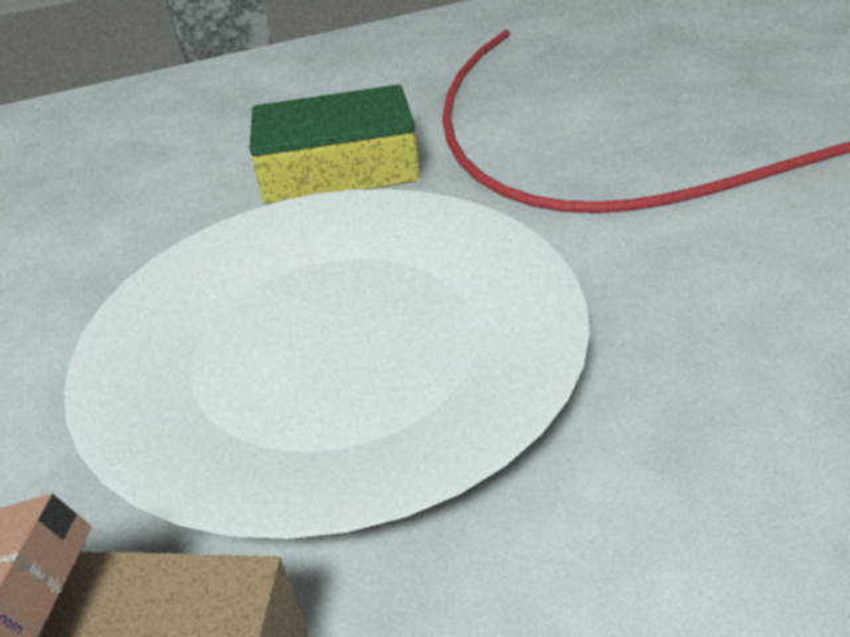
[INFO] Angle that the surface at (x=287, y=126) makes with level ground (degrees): 0
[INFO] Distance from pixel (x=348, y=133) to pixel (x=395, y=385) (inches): 7.0
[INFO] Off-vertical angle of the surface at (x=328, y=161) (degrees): 0
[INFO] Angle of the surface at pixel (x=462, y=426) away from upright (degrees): 74
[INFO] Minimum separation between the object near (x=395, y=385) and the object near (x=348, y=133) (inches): 1.0
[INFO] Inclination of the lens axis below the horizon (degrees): 39
